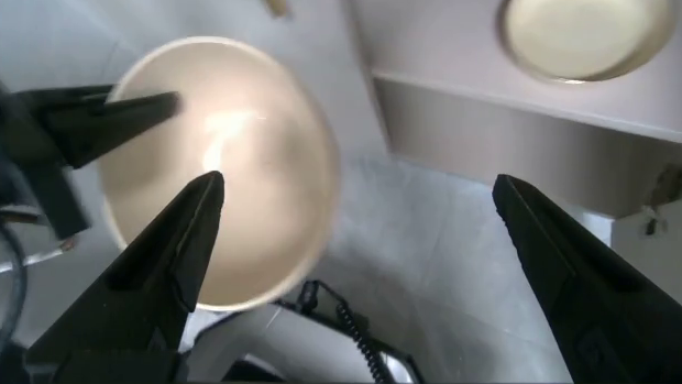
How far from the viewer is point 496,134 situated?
0.684 m

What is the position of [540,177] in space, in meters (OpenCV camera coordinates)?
(0.361, -0.026, 0.655)

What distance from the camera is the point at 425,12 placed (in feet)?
1.400

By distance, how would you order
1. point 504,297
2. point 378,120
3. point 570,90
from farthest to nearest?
point 504,297 → point 378,120 → point 570,90

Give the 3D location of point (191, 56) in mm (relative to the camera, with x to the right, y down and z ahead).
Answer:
(-88, -80, 211)

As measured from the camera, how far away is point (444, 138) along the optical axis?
2.319ft

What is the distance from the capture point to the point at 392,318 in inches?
30.32

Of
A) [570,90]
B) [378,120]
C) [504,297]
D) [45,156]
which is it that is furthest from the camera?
[504,297]

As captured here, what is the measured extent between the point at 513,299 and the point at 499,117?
0.364m

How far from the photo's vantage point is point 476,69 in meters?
0.401

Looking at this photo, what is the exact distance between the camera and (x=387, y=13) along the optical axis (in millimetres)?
438

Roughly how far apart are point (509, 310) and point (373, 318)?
276 mm

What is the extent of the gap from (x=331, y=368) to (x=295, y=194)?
0.438 m

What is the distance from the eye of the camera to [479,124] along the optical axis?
69.4cm

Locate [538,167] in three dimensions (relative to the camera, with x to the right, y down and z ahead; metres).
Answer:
(0.358, -0.044, 0.658)

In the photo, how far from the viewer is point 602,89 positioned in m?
0.368

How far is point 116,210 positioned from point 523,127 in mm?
670

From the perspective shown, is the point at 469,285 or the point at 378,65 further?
the point at 469,285

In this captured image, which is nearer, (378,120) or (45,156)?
(45,156)

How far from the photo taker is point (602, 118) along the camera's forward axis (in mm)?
365

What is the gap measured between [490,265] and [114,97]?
730 mm

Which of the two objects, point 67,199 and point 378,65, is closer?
point 67,199

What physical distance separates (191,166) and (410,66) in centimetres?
27.7
